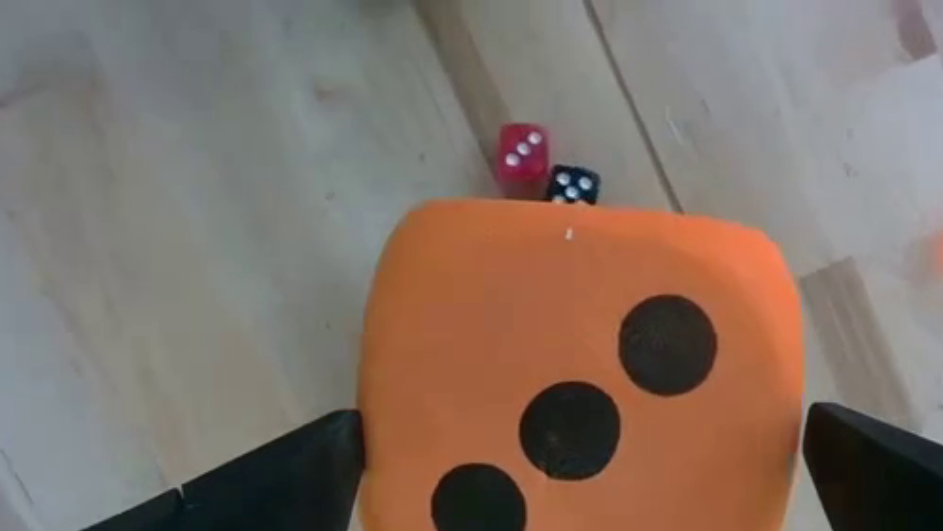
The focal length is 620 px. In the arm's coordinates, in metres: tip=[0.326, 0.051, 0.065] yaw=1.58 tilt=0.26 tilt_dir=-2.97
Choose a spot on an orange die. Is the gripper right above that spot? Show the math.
Orange die: pixel (582, 445)
Spot straight below the gripper: (602, 443)
Error right in the picture ≈ -0.003 m
Error up in the picture ≈ 0.001 m
Picture right, in the arm's axes = (cos(yaw), sin(yaw)) = (cos(1.58), sin(1.58)) = (-0.009, 1.000)
Picture up, in the arm's axes = (-sin(yaw), cos(yaw)) = (-1.000, -0.009)
Move = error right × picture right + error up × picture up = -0.003 × (-0.009, 1.000) + 0.001 × (-1.000, -0.009) = (-0.001, -0.003) m
New position = tip + move = (0.326, 0.051) + (-0.001, -0.003) = (0.325, 0.048) m
Distance to move = √((-0.001)² + (-0.003)²) = 0.003 m
Lined up (within 0.02 m)? 0.003 < 0.02, so yes
